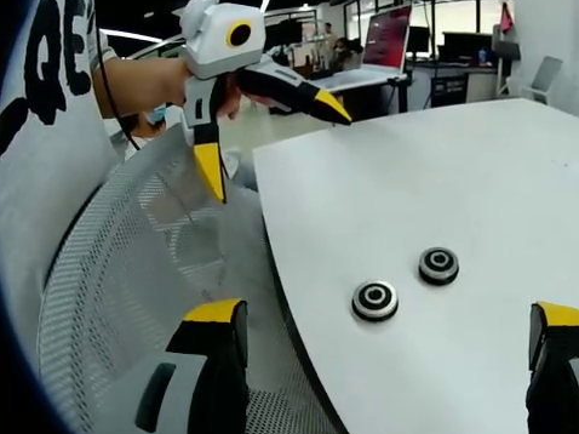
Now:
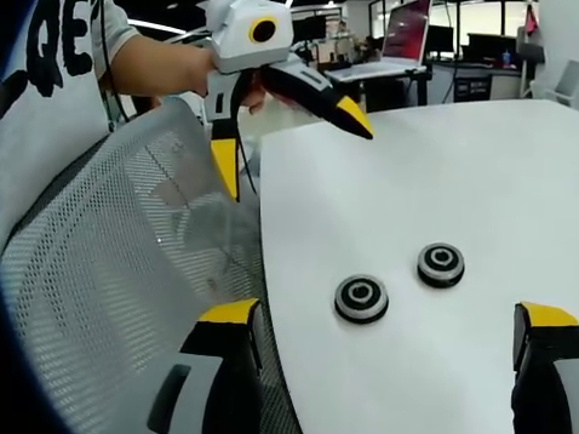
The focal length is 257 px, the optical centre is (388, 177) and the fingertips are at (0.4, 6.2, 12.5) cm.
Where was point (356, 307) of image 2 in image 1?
[372, 307]
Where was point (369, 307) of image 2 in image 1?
[383, 307]
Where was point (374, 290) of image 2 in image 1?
[386, 292]
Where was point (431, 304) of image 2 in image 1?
[434, 301]
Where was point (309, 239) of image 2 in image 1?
[316, 249]
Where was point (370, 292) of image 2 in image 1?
[383, 294]
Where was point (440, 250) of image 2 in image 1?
[437, 253]
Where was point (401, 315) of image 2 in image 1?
[408, 312]
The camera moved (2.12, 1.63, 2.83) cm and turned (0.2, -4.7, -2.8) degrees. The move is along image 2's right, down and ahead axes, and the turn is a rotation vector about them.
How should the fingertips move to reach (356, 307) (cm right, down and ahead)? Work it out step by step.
Match in image 1: (372, 307)
Lens distortion: large, but it has little effect on this depth
With the camera's turn undone = (372, 307) rotated by (-0.2, 4.7, 2.8) degrees = (387, 307)
Shift in x = 387 - 356 = 31 px
Pixels from centre = 387 - 388 = -1 px
Depth = (focal length * move right - pixels from centre * move ahead) / shift = (257 * 2.12 - (-1) * 2.83) / 31 = (544.84 - (-2.83)) / 31 = 547.67 / 31 = 17.7 cm
Right of the camera: about -2.4 cm
Down from the camera: about 9.8 cm
Offset = (right, down, depth) - fingertips = (-2.4, 9.8, 17.7) - (0.4, 6.2, 12.5) = (-2.8, 3.6, 5.2) cm
Between the fingers? no
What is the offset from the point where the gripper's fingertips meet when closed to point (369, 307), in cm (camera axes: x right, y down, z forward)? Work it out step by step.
Match in image 1: (383, 307)
Lens distortion: large, but it has little effect on this depth
With the camera's turn undone = (383, 307) rotated by (-0.2, 4.7, 2.8) degrees = (398, 308)
Shift in x = 398 - 369 = 29 px
Pixels from centre = 398 - 388 = 10 px
Depth = (focal length * move right - pixels from centre * move ahead) / shift = (257 * 2.12 - 10 * 2.83) / 29 = (544.84 - 28.3) / 29 = 516.54 / 29 = 17.8 cm
Right of the camera: about -1.5 cm
Down from the camera: about 9.8 cm
Offset = (right, down, depth) - fingertips = (-1.5, 9.8, 17.8) - (0.4, 6.2, 12.5) = (-1.9, 3.6, 5.3) cm
Between the fingers? no
